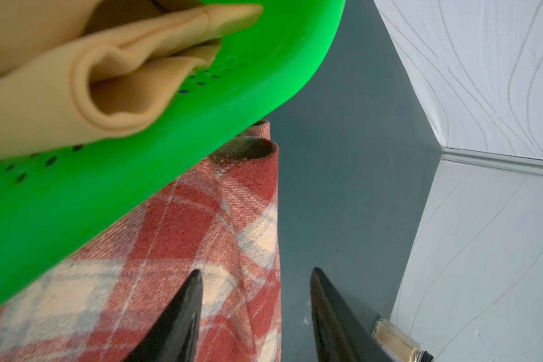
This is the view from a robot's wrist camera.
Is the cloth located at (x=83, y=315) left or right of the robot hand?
The answer is left.
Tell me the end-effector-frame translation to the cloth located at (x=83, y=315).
The gripper should go 9.7 cm to the left, 4.1 cm down and 1.5 cm forward.
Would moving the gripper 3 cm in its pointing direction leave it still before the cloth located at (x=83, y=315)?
nope
